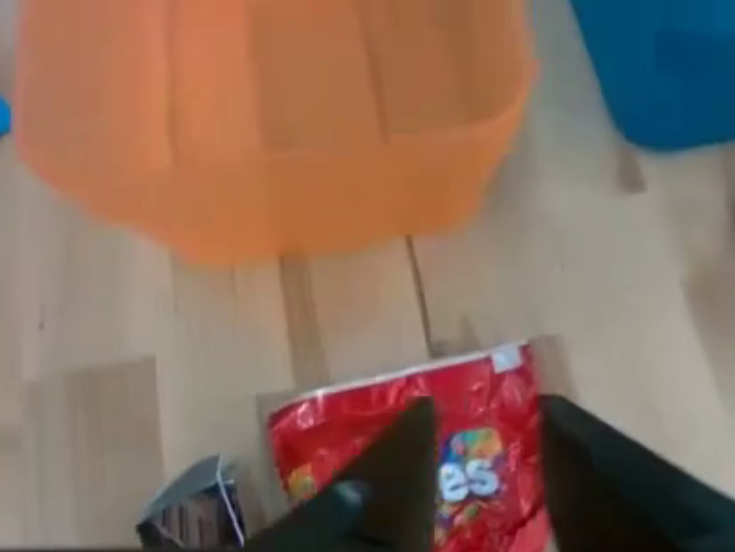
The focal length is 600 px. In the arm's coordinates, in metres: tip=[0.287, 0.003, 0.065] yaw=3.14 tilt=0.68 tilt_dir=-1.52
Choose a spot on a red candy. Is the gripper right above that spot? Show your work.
Red candy: pixel (495, 514)
Going straight down, the gripper lands at: (495, 464)
Error right in the image ≈ 0.000 m
Error up in the image ≈ -0.014 m
Image right, in the arm's axes = (cos(yaw), sin(yaw)) = (cos(3.14), sin(3.14)) = (-1.000, 0.002)
Image up, in the arm's axes = (-sin(yaw), cos(yaw)) = (-0.002, -1.000)
Move = error right × image right + error up × image up = 0.000 × (-1.000, 0.002) + (-0.014) × (-0.002, -1.000) = (0.000, 0.014) m
Goal = tip + move = (0.287, 0.003) + (0.000, 0.014) = (0.287, 0.017) m
Length of the move = √(0.000² + 0.014²) = 0.014 m
Lined up (within 0.02 m)? 0.014 < 0.02, so yes
